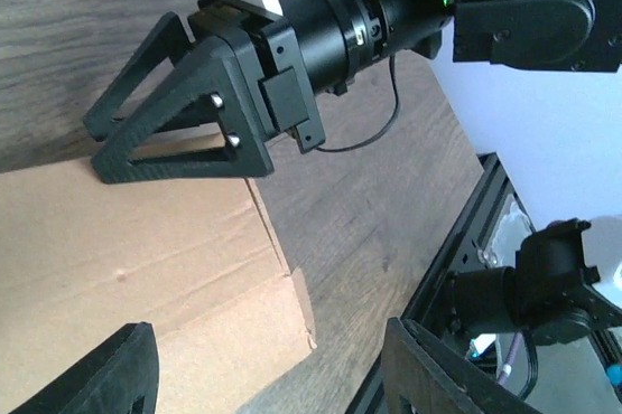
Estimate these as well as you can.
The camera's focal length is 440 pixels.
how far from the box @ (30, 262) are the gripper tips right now 12.2 cm
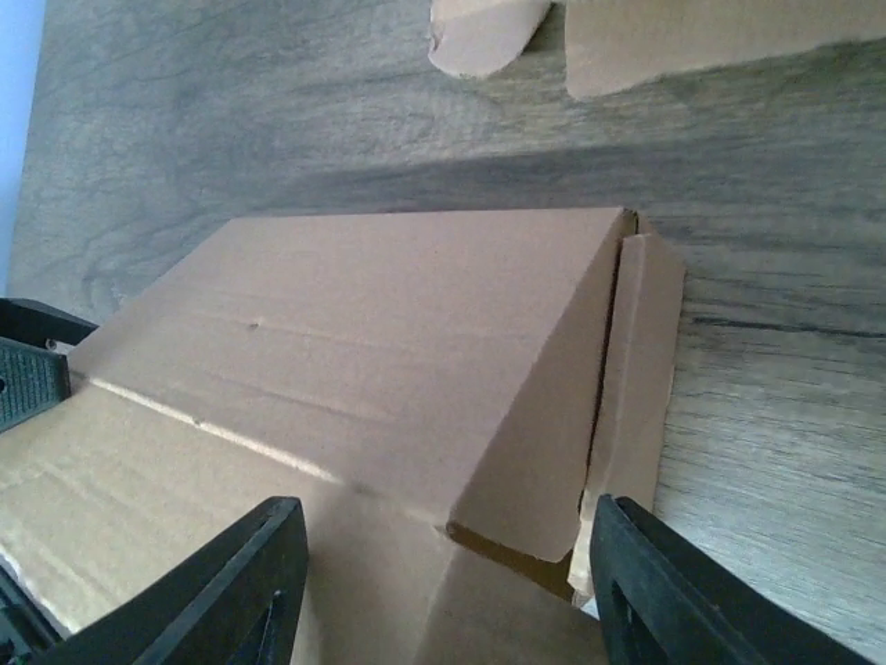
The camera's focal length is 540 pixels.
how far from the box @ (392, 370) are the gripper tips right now 3.7 cm
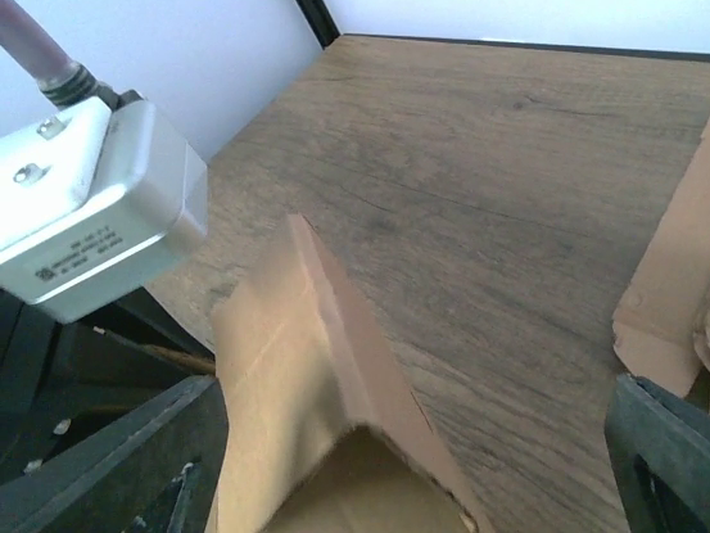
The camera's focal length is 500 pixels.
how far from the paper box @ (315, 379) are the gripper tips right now 3.0 cm
